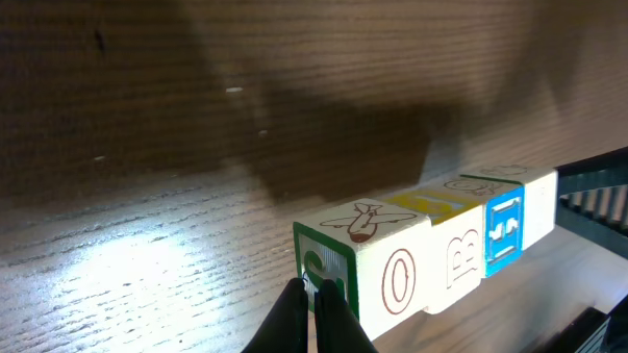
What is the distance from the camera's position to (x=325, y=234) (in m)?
0.096

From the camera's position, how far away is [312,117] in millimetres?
131

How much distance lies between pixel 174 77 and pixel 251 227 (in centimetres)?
6.0

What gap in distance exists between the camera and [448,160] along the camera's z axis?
0.187m

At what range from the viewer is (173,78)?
101mm

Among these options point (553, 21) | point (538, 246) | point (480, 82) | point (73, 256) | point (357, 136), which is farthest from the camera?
point (538, 246)

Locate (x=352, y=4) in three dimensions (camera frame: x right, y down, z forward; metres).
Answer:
(0.014, -0.065, 0.127)

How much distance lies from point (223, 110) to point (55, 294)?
0.075m

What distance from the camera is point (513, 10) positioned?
0.181 meters

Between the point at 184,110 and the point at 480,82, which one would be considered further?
the point at 480,82

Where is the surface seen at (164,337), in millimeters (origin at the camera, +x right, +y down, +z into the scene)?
(-55, 60, 123)

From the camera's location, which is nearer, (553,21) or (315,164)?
(315,164)

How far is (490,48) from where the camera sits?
0.179 metres

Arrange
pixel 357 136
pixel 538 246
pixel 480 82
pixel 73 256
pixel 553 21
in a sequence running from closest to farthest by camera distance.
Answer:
pixel 73 256
pixel 357 136
pixel 480 82
pixel 553 21
pixel 538 246

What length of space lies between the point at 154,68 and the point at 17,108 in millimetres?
35

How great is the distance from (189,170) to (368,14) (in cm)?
9.0

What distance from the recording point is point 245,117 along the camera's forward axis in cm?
11.7

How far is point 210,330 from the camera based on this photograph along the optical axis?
0.134 metres

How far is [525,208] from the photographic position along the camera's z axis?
0.137 m

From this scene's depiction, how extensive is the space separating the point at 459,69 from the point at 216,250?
14.4 cm

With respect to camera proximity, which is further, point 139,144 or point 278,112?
point 278,112

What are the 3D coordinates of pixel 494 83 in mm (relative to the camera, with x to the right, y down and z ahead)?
(101, -52, 189)

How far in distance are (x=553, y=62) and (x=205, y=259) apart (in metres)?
0.242
